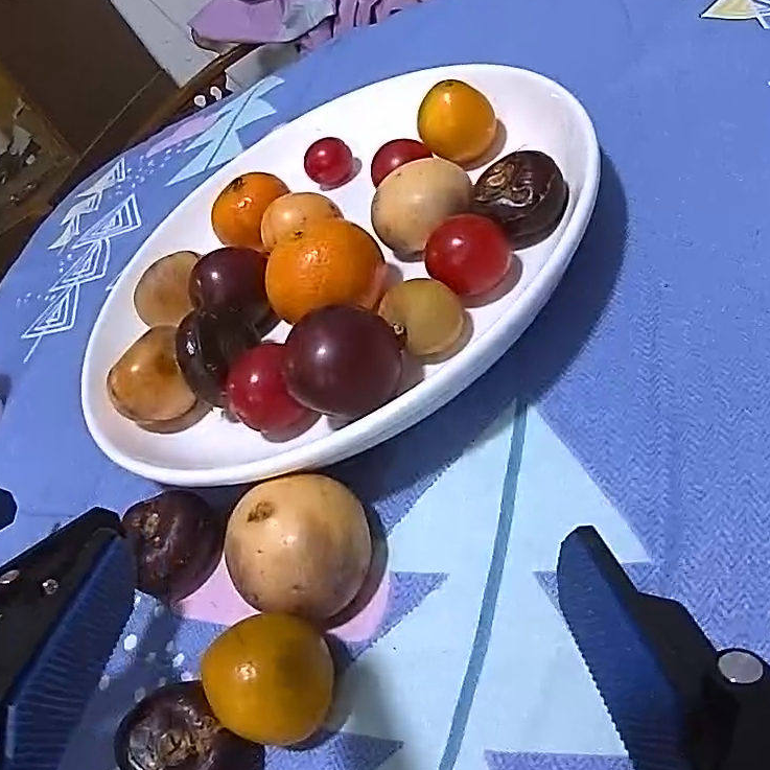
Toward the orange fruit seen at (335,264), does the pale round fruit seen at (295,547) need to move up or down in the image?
Up.
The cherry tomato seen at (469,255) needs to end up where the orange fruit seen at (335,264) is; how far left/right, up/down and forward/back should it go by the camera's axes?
Left by 47 mm, down by 1 mm, forward by 19 mm.
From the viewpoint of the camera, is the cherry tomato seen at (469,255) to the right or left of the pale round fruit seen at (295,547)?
Right.
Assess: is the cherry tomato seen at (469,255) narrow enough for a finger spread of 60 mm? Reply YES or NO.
YES.
